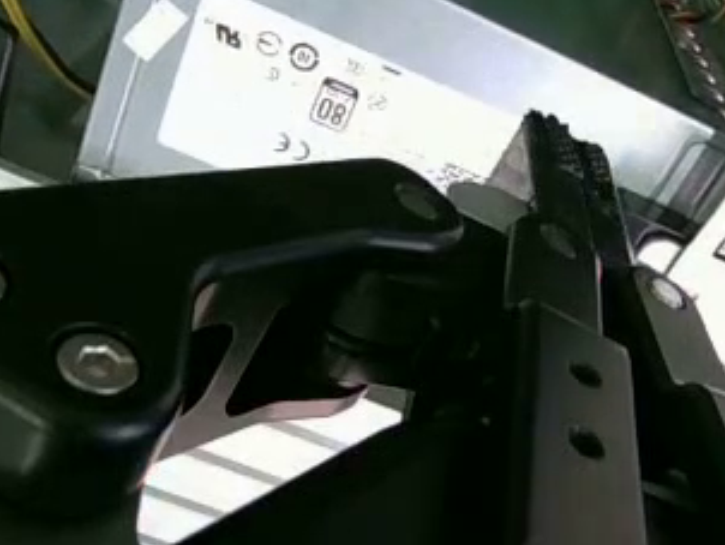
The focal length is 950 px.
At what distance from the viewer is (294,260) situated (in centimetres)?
10.0

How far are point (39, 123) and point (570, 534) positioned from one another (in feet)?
0.735

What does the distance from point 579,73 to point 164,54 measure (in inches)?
3.71

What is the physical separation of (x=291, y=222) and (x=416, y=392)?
0.027 metres

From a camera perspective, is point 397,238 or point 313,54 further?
point 313,54

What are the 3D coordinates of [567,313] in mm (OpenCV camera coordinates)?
(24, 5, 107)

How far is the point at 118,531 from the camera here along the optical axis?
0.078m

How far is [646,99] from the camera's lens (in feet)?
0.685

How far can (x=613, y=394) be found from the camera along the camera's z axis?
0.299ft

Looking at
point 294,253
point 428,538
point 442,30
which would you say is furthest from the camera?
point 442,30

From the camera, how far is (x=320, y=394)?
0.368 ft

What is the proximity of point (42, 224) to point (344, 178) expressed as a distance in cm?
3.8

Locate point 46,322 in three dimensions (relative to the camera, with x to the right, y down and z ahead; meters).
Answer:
(-0.025, 0.004, 0.079)

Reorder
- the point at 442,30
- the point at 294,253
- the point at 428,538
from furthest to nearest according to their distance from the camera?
the point at 442,30
the point at 294,253
the point at 428,538

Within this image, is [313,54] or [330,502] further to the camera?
[313,54]

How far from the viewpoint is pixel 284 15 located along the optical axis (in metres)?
0.211

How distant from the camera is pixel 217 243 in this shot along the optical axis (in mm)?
96

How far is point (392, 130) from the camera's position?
0.732 feet

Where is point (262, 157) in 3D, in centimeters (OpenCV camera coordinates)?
(-2.3, -2.8, 23.2)

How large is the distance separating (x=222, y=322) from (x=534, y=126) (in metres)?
0.079

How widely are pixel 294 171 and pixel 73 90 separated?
200 mm

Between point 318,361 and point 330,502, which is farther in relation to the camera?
point 318,361

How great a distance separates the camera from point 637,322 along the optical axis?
4.62 inches
